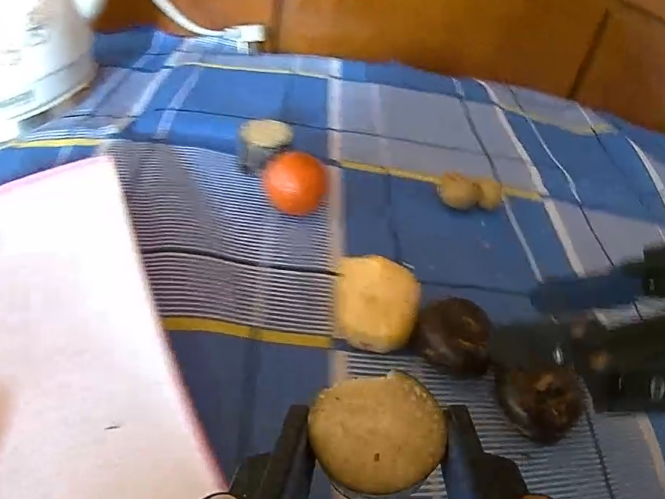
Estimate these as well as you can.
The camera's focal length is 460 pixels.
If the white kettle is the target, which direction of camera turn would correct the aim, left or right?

left

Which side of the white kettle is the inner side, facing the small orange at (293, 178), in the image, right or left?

right

